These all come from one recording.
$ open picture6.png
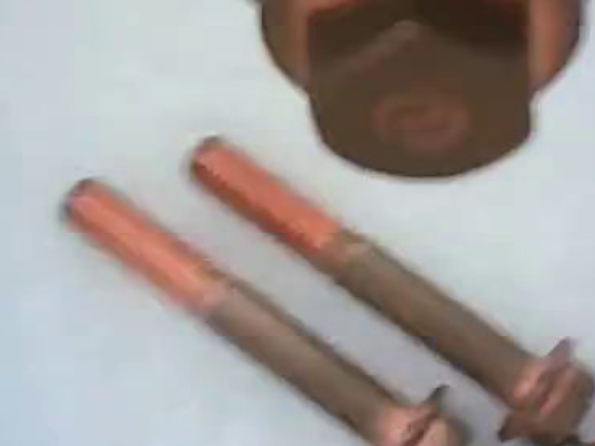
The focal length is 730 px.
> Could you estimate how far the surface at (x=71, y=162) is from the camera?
It's 25.7 centimeters away.
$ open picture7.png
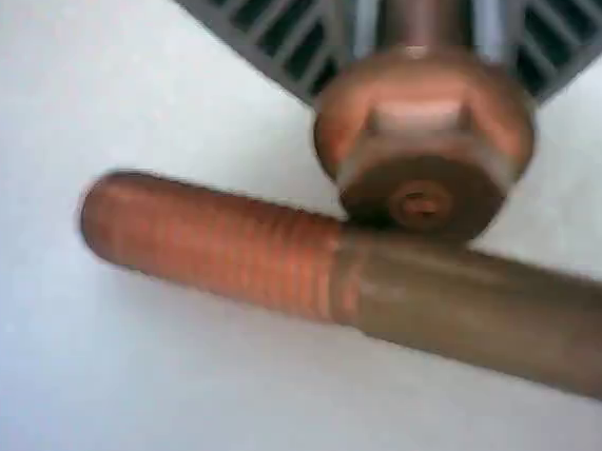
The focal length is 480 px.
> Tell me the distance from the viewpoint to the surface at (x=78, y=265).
12.9 centimeters from the camera.
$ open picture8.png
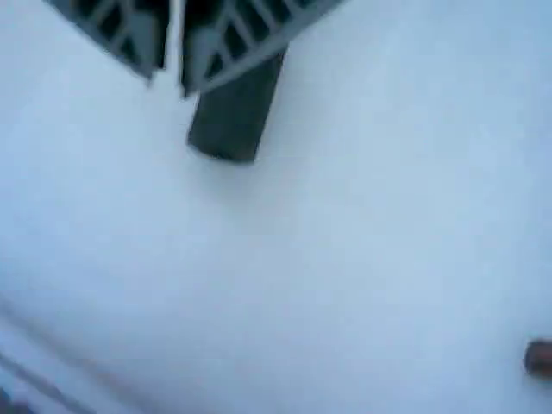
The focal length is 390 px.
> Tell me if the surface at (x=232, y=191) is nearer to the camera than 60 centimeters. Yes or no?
yes
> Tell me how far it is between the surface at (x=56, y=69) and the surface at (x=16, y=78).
approx 2.6 centimeters
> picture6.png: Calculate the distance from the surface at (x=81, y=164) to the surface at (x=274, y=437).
They're about 12.3 centimeters apart.
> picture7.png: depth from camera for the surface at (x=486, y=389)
It's 13.7 centimeters away.
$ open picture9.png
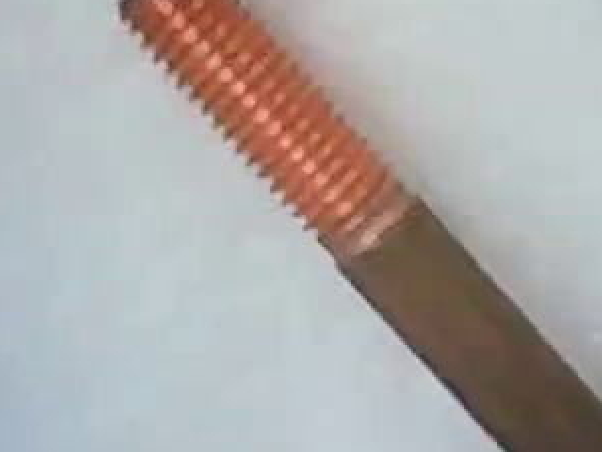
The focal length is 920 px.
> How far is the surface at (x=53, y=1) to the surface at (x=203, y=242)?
Around 5.8 centimeters.
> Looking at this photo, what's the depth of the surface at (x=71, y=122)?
It's roughly 17.4 centimeters from the lens.
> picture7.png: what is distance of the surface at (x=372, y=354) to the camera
Close to 13.4 centimeters.
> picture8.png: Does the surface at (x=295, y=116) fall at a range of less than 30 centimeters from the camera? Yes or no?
yes
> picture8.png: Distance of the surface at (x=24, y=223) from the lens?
Roughly 24.7 centimeters from the viewpoint.
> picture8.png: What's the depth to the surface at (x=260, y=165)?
It's roughly 24.7 centimeters from the lens.
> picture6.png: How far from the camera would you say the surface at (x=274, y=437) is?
Estimated at 27.8 centimeters.
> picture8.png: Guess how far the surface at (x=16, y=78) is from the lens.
About 24.5 centimeters from the camera.
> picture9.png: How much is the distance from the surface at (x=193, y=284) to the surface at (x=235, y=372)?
It's about 1.8 centimeters.
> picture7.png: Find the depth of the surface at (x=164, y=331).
It's about 13.9 centimeters away.
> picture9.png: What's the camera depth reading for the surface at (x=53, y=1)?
Roughly 17.9 centimeters from the viewpoint.
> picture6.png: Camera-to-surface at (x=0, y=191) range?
Roughly 25.6 centimeters from the viewpoint.
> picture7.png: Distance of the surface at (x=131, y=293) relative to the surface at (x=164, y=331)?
I get 1.6 centimeters.
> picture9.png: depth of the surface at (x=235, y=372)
Estimated at 17.1 centimeters.
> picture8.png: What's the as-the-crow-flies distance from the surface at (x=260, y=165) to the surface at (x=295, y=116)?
3.8 centimeters
